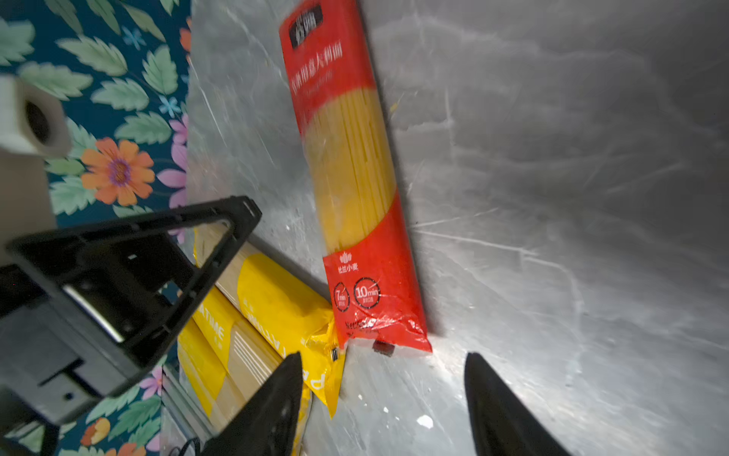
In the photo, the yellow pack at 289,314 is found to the left of the gripper.
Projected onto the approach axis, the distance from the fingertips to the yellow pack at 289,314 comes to 11 cm.
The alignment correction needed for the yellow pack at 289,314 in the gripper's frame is 8 cm left and 9 cm down.
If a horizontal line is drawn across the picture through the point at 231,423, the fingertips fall above it.
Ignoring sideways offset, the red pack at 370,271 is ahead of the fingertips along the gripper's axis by 9 cm.
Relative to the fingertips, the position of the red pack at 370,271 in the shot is higher.
